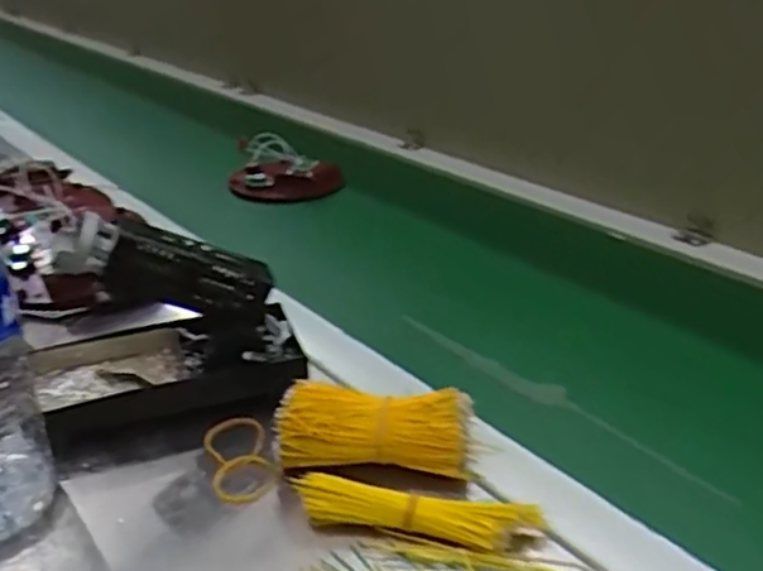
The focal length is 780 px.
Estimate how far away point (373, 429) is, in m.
0.398
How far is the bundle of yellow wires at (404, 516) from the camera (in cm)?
37.5
